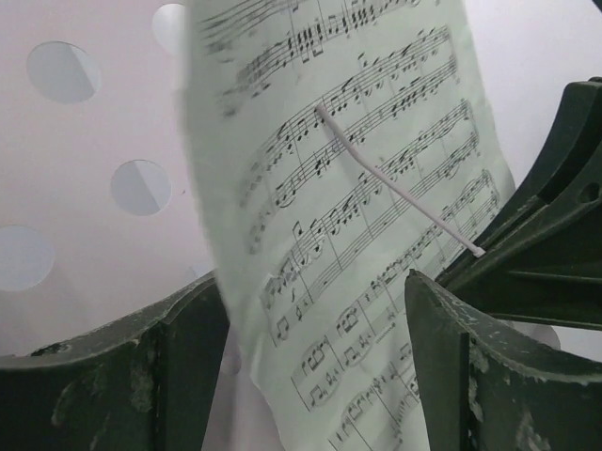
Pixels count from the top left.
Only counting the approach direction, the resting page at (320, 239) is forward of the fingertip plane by 25mm.
